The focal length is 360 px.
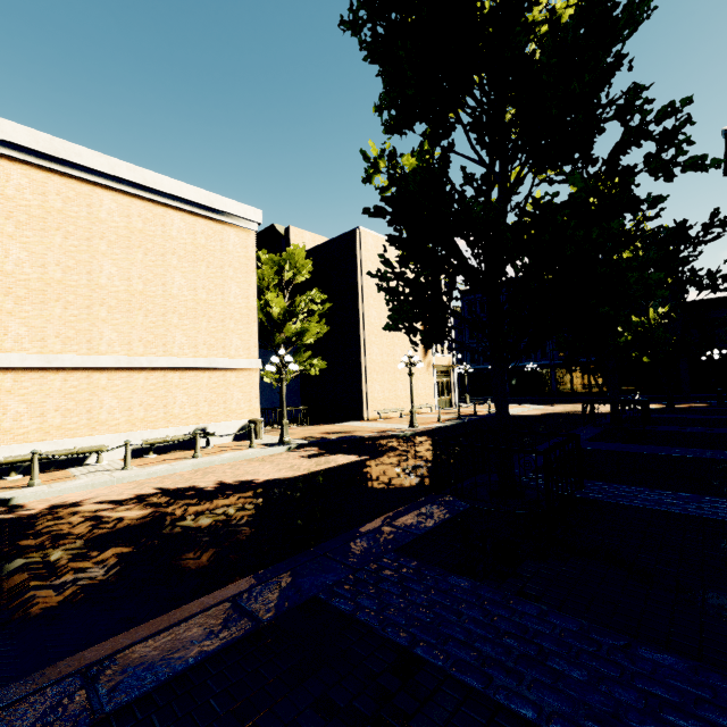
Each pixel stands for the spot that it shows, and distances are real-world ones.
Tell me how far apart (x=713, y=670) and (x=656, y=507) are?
3.89 m

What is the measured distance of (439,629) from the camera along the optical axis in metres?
3.19

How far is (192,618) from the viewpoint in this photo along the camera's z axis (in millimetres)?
3498

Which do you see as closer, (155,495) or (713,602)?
(713,602)

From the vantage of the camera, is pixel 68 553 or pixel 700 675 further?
pixel 68 553

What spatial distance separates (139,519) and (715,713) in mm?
7779

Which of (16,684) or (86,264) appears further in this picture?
(86,264)

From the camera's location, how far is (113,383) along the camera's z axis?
1248 cm

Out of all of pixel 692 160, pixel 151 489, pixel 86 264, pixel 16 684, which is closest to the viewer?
pixel 16 684

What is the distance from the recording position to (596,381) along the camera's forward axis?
34.0m

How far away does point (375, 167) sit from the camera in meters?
9.09

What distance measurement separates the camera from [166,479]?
9.66 metres

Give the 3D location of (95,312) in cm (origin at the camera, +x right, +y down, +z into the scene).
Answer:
(-902, -170, 1226)

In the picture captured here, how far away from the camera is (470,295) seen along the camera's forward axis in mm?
45219

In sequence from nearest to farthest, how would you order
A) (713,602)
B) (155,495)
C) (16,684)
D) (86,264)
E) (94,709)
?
(94,709) → (16,684) → (713,602) → (155,495) → (86,264)

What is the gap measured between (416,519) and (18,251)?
44.9ft

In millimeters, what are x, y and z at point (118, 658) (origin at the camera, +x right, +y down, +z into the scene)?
(-2030, 2444, 3014)

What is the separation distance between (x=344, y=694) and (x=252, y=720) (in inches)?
24.8

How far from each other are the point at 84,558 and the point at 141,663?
318cm

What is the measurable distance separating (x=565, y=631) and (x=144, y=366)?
14.0 metres

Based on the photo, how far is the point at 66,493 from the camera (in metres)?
8.69

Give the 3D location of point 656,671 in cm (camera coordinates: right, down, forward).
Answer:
(213, 225, 265)

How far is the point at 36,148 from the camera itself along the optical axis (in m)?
11.2
